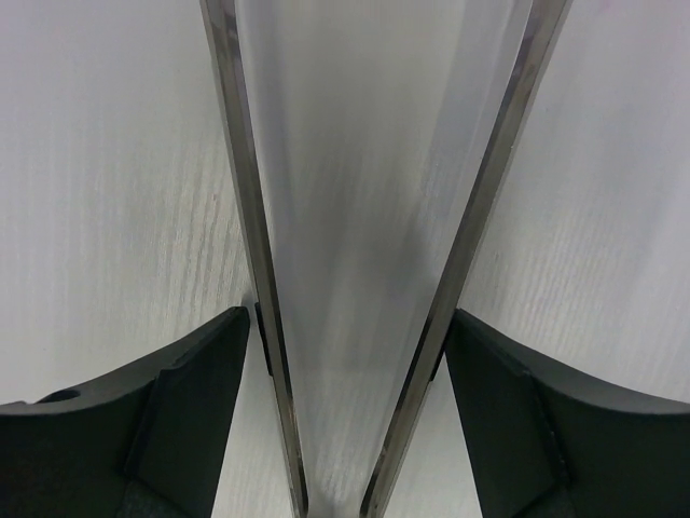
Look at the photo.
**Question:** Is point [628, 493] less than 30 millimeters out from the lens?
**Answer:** no

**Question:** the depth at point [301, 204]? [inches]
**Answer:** approximately 6 inches

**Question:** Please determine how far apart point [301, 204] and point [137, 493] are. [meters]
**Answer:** approximately 0.09 meters

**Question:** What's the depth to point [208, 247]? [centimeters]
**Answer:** approximately 15 centimeters

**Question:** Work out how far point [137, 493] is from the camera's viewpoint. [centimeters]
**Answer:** approximately 7 centimeters

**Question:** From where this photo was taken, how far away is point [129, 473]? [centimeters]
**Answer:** approximately 7 centimeters

